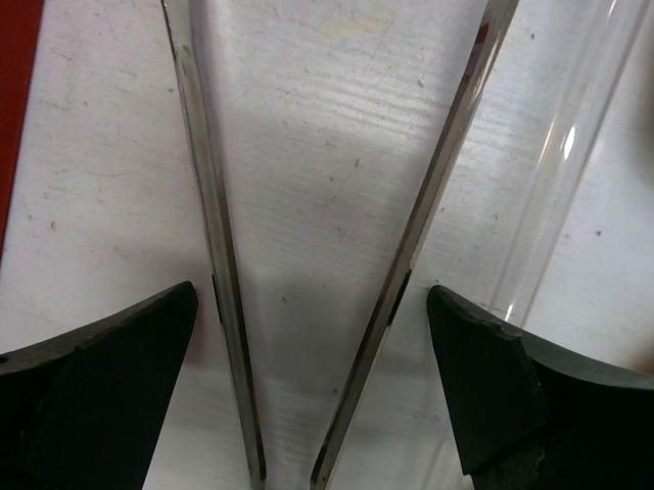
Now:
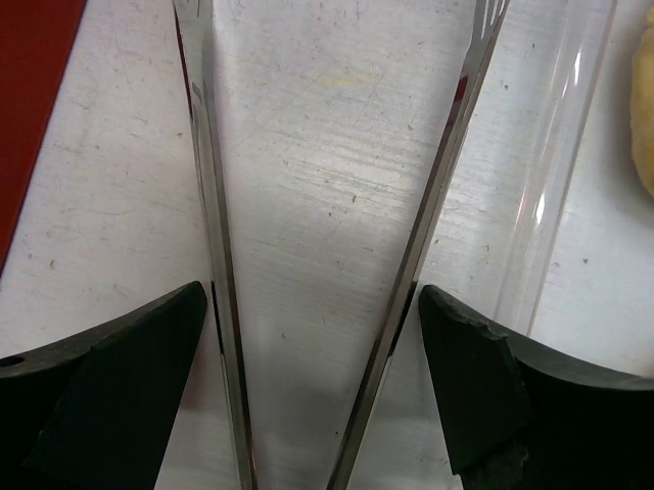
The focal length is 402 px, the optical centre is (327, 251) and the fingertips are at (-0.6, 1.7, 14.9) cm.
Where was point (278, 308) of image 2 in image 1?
[278, 273]
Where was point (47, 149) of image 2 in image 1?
[34, 105]
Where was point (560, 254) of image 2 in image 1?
[572, 226]
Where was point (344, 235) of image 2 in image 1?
[346, 201]
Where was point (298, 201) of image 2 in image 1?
[298, 165]
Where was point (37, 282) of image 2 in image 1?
[40, 243]
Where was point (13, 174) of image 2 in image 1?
[2, 133]
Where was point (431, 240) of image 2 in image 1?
[436, 212]
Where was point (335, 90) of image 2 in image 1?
[339, 39]
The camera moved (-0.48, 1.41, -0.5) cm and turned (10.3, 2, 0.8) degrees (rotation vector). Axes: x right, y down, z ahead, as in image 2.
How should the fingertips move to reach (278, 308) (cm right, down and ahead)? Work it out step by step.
In image 1: (278, 273)
Lens distortion: small
Corrected for the turn = (278, 273) rotated by (-10.3, -2, -0.8) degrees = (263, 348)
Parallax in y = 348 - 308 = 40 px
Pixels from centre = 348 - 251 = 97 px
Depth = (focal length × move down - pixels from centre × move ahead) / parallax = (402 × 1.41 - 97 × (-0.5)) / 40 = (566.82 - (-48.5)) / 40 = 615.32 / 40 = 15.4 cm
Right of the camera = (x - centre x) × depth / focal length = (278 - 327) × 15.4 / 402 = -1.9 cm
Down from the camera = (y - centre y) × depth / focal length = (308 - 251) × 15.4 / 402 = 2.2 cm
From the fingertips = (right, down, depth) - fingertips = (-1.9, 2.2, 15.4) - (-0.6, 1.7, 14.9) = (-1.3, 0.5, 0.5) cm
Would the fingertips close on that exact spot? yes
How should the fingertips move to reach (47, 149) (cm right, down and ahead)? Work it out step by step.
In image 1: (34, 105)
Lens distortion: small
Corrected for the turn = (34, 105) rotated by (-10.3, -2, -0.8) degrees = (25, 184)
Parallax in y = 184 - 149 = 35 px
Pixels from centre = 184 - 251 = -67 px
Depth = (focal length × move down - pixels from centre × move ahead) / parallax = (402 × 1.41 - (-67) × (-0.5)) / 35 = (566.82 - 33.5) / 35 = 533.32 / 35 = 15.2 cm
Right of the camera = (x - centre x) × depth / focal length = (47 - 327) × 15.2 / 402 = -10.6 cm
Down from the camera = (y - centre y) × depth / focal length = (149 - 251) × 15.2 / 402 = -3.9 cm
From the fingertips = (right, down, depth) - fingertips = (-10.6, -3.9, 15.2) - (-0.6, 1.7, 14.9) = (-10.0, -5.6, 0.3) cm
Would the fingertips close on that exact spot? no
